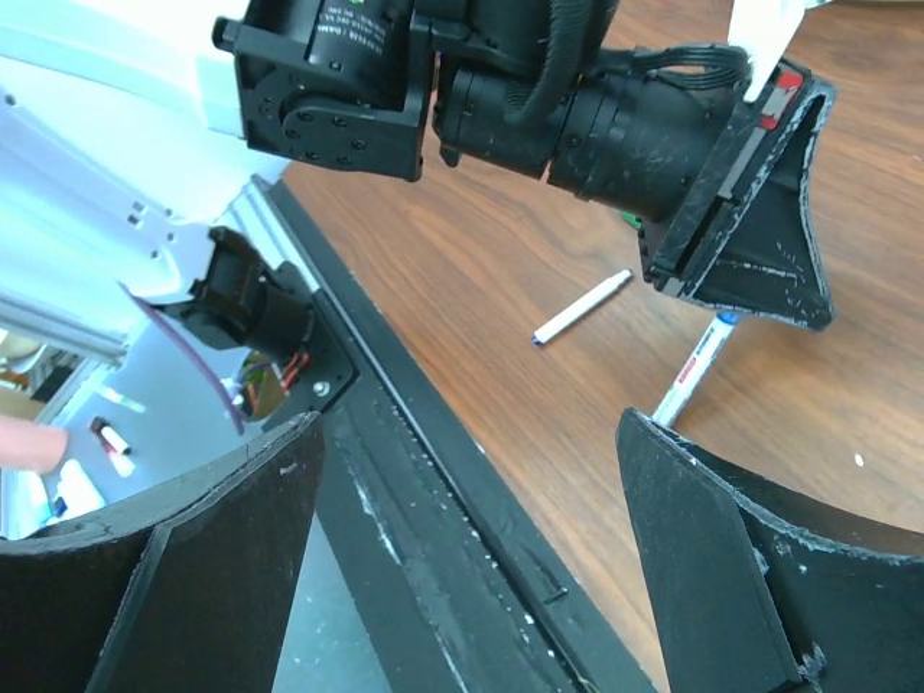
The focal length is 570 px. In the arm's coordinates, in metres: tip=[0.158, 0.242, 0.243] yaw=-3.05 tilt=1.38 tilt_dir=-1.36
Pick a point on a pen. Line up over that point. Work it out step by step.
Pen: pixel (608, 288)
Spot straight below the gripper: (683, 539)
Error right in the image ~ -0.021 m
Error up in the image ~ 0.172 m
Image right, in the arm's axes = (cos(yaw), sin(yaw)) = (cos(-3.05), sin(-3.05)) = (-0.996, -0.091)
Image up, in the arm's axes = (-sin(yaw), cos(yaw)) = (0.091, -0.996)
Move = error right * image right + error up * image up = -0.021 * (-0.996, -0.091) + 0.172 * (0.091, -0.996) = (0.037, -0.169) m
New position = tip + move = (0.158, 0.242) + (0.037, -0.169) = (0.195, 0.073) m
Distance to move = sqrt(0.037**2 + (-0.169)**2) = 0.173 m
Lined up to begin with (within 0.02 m)? 0.173 >= 0.02, so no
